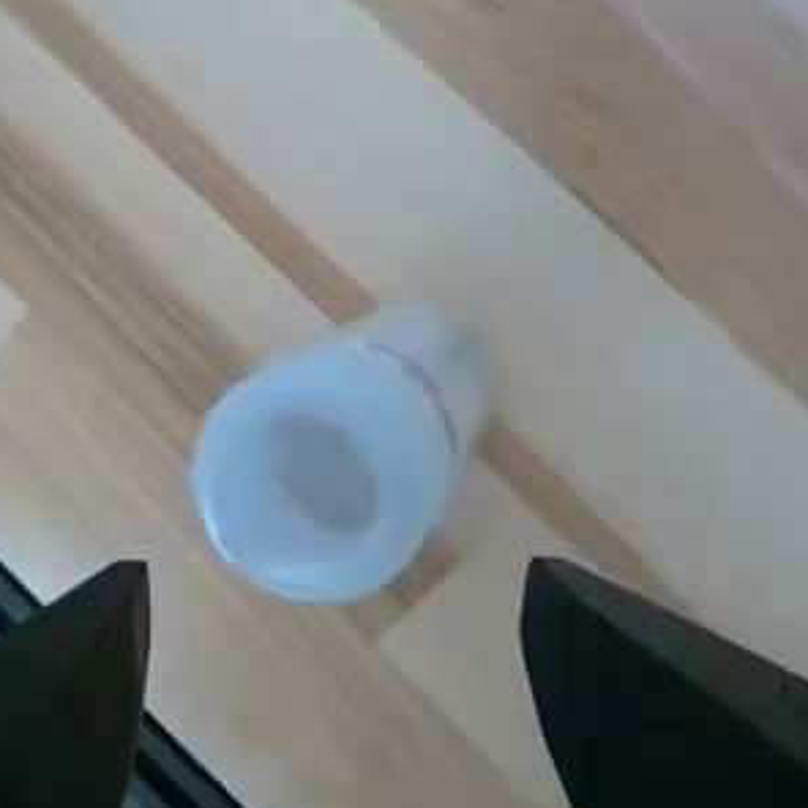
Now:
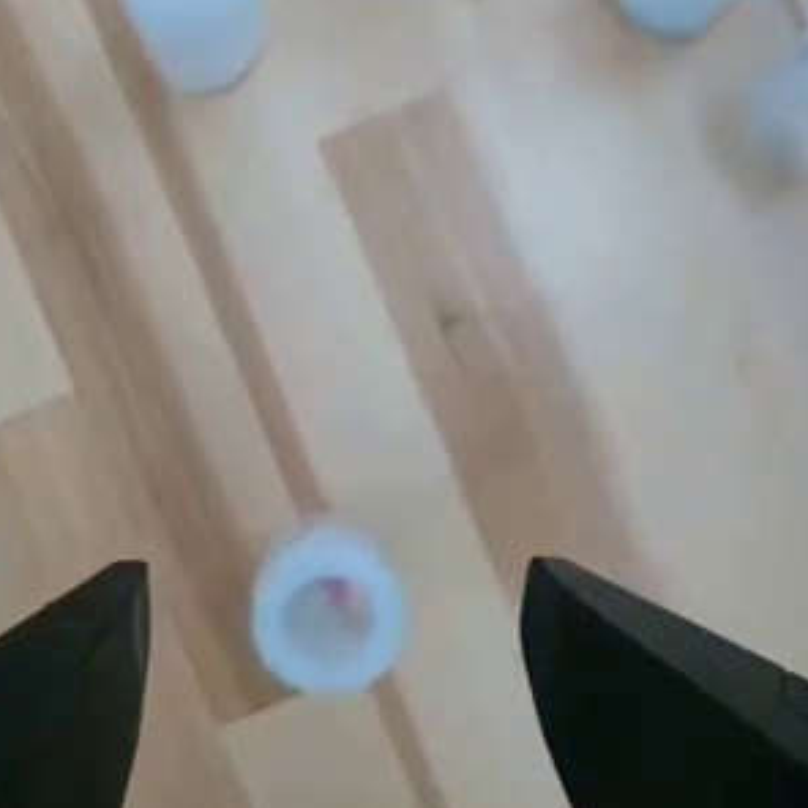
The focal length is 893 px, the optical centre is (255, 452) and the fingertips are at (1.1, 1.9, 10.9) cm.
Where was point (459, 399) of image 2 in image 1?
[508, 45]
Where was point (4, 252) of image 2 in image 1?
out of view
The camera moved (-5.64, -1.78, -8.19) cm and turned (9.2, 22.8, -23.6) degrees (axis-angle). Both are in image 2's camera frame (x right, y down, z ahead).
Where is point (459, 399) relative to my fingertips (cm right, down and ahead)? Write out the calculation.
In image 1: (508, 45)
Lens distortion: small
Without the rotation = (508, 45) rotated by (-9.2, -22.8, 23.6) degrees = (250, 274)
Disparity in x = 250 - 459 = -209 px
Pixels from centre = 250 - 255 = -5 px
Depth = (focal length × move right - pixels from centre × move ahead) / disparity = (893 × (-5.64) - (-5) × (-8.19)) / (-209) = (-5036.52 - 40.95) / (-209) = -5077.47 / (-209) = 24.3 cm
Right of the camera = (x - centre x) × depth / focal length = (459 - 255) × 24.3 / 893 = 5.6 cm
Down from the camera = (y - centre y) × depth / focal length = (399 - 452) × 24.3 / 893 = -1.4 cm
Offset = (right, down, depth) - fingertips = (5.6, -1.4, 24.3) - (1.1, 1.9, 10.9) = (4.5, -3.3, 13.4) cm
Is that point where the fingertips would close? no
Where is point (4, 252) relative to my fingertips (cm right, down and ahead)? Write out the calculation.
In image 1: out of view, so can't triangulate
Depth ≈ 24.2 cm
Right of the camera = (x - centre x) × depth / focal length = (4 - 255) × 24.2 / 893 = -6.8 cm
Down from the camera = (y - centre y) × depth / focal length = (252 - 452) × 24.2 / 893 = -5.4 cm
Offset = (right, down, depth) - fingertips = (-6.8, -5.4, 24.2) - (1.1, 1.9, 10.9) = (-7.9, -7.3, 13.3) cm
Is that point where the fingertips would close? no
